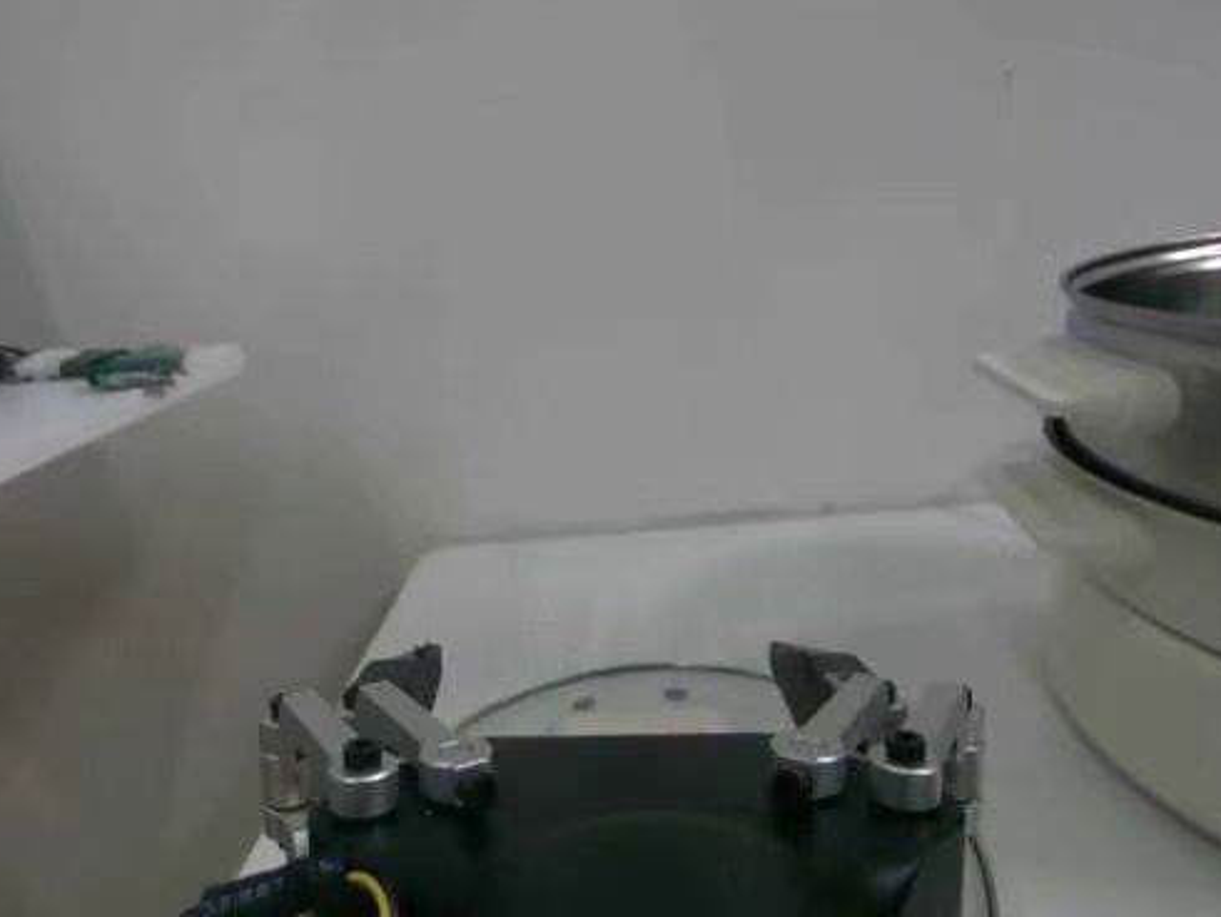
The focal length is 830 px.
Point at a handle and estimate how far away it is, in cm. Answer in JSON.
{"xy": [1115, 397], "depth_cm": 30.7}
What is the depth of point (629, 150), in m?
0.63
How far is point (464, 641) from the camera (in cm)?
57.7
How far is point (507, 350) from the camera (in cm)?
68.6
